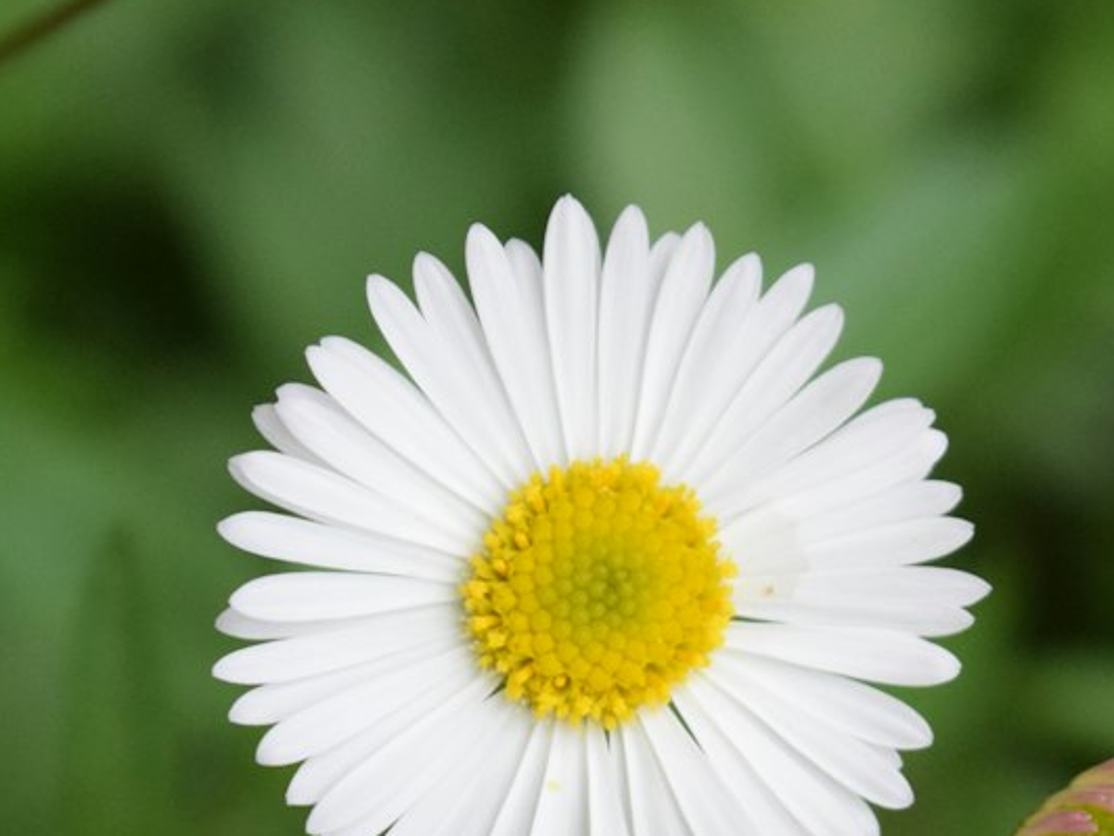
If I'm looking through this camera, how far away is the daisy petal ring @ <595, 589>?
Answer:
12.9 cm
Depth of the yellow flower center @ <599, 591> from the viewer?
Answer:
12.9 cm
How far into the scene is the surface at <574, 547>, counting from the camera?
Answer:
13.0 cm
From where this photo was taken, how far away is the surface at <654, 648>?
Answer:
12.9 cm
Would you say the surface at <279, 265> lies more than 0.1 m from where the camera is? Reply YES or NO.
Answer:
YES
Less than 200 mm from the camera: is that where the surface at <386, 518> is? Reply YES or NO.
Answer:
YES
